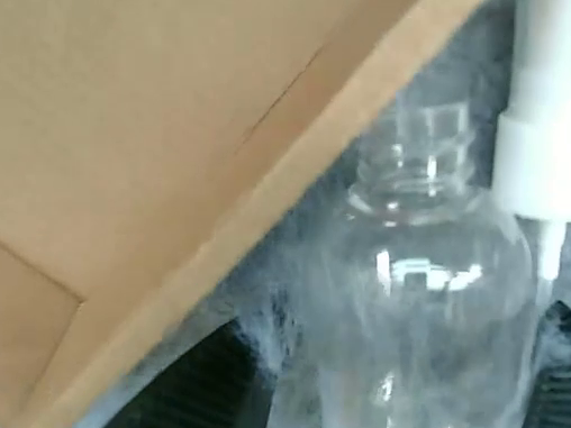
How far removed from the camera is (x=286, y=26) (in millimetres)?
96

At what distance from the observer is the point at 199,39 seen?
3.90 inches

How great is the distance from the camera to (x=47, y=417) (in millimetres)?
90

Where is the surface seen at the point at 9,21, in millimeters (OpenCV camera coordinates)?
(-53, -37, 101)

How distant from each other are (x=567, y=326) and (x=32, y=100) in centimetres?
11.9

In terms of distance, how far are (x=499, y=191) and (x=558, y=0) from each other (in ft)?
0.108

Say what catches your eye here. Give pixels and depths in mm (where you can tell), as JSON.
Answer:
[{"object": "cardboard box", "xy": [116, 133], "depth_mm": 109}, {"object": "clear bottle", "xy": [418, 246]}]

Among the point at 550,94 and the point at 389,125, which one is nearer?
the point at 550,94

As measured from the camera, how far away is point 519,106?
0.088 meters

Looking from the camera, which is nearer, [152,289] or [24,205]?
[152,289]

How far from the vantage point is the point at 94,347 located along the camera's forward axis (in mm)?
87

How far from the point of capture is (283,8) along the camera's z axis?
9.5cm

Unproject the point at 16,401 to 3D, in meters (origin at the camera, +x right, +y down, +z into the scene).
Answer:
(-0.054, 0.038, 0.103)

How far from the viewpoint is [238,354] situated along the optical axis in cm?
11.1

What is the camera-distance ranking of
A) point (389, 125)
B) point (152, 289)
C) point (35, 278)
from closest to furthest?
1. point (152, 289)
2. point (389, 125)
3. point (35, 278)

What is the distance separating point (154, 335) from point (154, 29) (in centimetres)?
5.8

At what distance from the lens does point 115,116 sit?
107 mm

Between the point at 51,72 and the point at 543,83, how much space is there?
9.1 centimetres
